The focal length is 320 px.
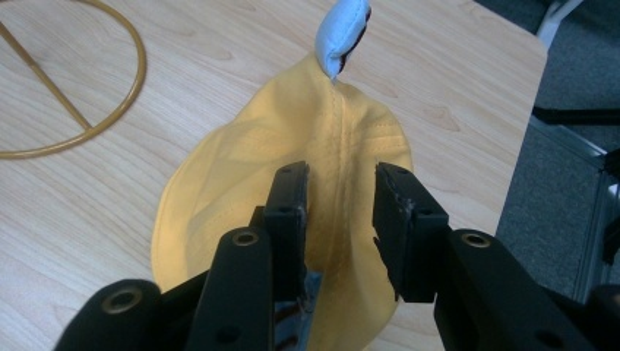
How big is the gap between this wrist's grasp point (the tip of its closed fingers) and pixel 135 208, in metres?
0.17

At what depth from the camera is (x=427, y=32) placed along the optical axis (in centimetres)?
34.7

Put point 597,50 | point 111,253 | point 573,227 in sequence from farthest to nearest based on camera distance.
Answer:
point 597,50
point 573,227
point 111,253

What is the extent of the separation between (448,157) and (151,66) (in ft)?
0.89

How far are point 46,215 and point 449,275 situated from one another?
9.86 inches

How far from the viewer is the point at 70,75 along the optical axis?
0.25 meters

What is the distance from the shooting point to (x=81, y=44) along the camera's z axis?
263 millimetres

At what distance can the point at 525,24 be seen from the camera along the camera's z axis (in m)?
1.38

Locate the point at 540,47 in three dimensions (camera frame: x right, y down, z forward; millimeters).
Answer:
(274, -151, 374)

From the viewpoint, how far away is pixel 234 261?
6.4cm

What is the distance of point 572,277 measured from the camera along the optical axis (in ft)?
3.17

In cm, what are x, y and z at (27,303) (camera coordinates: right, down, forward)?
(-17.1, 7.8, 19.1)

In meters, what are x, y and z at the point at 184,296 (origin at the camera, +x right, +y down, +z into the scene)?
(-0.025, 0.025, 0.065)

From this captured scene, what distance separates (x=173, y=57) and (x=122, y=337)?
0.900 feet

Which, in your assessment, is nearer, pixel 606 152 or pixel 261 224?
pixel 261 224

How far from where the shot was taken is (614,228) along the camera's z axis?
3.422 ft

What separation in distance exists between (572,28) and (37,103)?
1.92 m

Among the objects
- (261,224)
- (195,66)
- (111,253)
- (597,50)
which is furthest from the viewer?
(597,50)

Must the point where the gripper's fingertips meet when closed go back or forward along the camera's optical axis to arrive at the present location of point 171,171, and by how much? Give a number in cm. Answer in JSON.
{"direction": "forward", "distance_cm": 12.5}

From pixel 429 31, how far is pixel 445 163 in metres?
0.16

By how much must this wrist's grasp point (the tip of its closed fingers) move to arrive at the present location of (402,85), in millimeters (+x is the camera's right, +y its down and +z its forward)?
(83, -94, 199)

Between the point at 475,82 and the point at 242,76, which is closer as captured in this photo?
the point at 242,76

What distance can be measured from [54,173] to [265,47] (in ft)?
0.64

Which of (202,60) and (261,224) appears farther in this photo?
(202,60)

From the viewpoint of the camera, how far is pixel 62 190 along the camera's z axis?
0.22 meters

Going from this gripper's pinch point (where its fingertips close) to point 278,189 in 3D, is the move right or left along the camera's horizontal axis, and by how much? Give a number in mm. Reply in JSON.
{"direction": "left", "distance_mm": 17}

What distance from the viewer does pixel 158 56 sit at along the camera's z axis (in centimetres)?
27.2
